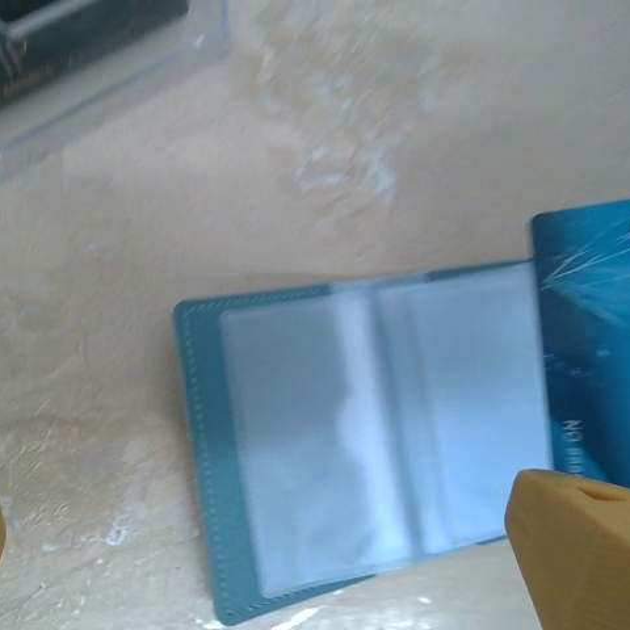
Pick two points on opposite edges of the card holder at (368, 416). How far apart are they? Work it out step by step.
Real span ≈ 10.0 cm
Opposite edges: (352, 284), (387, 569)
Apparent span = √((387 - 352)² + (569 - 284)²) = 287 px
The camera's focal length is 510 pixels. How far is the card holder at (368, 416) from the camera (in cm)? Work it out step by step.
Depth = focal length · real span / apparent span = 510 · 10.0 / 287 = 17.8 cm
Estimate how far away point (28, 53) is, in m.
0.160
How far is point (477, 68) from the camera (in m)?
0.222
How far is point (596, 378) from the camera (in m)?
0.125
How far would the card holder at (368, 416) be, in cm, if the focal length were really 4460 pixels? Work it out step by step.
Depth = focal length · real span / apparent span = 4460 · 10.0 / 287 = 155.4 cm
